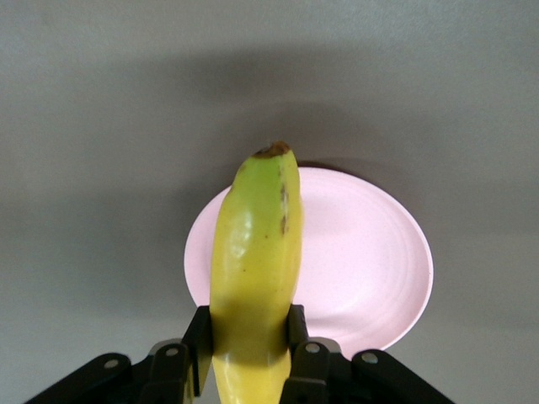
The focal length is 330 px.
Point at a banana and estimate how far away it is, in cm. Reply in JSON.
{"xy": [257, 269], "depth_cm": 12.8}
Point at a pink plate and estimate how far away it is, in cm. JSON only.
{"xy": [362, 262], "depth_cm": 26.8}
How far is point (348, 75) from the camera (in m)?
0.215
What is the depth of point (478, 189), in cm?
23.7
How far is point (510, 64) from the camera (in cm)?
19.9
